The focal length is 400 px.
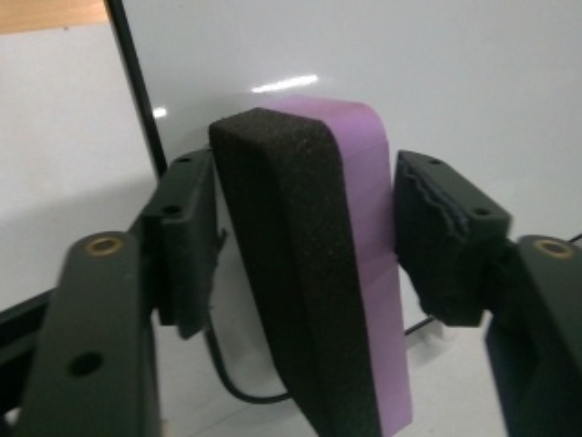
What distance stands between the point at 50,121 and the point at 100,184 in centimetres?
6.0

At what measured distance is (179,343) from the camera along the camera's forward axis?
0.20 m

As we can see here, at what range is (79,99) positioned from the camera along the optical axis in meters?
0.26

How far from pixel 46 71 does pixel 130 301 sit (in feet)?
0.89

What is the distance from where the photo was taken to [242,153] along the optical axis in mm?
96

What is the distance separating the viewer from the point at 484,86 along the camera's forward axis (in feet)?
0.55

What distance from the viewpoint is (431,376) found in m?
0.21

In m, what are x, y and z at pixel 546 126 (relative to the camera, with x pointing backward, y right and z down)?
(-0.198, 0.126, -0.046)

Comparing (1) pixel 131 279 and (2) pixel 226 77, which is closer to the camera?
(1) pixel 131 279

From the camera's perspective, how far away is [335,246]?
0.10 meters

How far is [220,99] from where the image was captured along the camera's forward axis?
11.6 centimetres

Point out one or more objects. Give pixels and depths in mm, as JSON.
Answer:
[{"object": "purple eraser", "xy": [322, 274], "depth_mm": 97}]

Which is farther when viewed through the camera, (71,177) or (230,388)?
(71,177)

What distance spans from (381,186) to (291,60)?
5.3cm

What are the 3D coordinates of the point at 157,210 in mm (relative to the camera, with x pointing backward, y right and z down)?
(-80, -28, -2)

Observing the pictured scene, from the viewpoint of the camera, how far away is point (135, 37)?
3.98 inches

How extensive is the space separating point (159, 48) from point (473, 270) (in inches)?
3.74

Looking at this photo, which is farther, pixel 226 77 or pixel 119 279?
pixel 226 77
